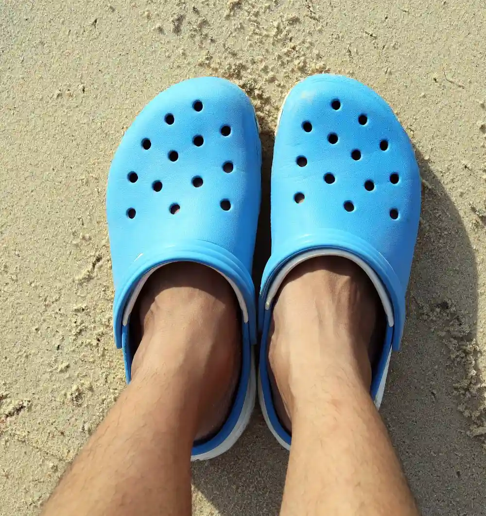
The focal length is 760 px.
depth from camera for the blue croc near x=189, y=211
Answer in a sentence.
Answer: The blue croc near x=189, y=211 is at a depth of 55.0 cm.
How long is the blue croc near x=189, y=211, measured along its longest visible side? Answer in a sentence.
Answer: Based on the photo, the length of the blue croc near x=189, y=211 is estimated at 27.5 cm.
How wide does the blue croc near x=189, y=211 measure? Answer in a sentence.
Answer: The estimated width of the blue croc near x=189, y=211 is 11.0 cm.
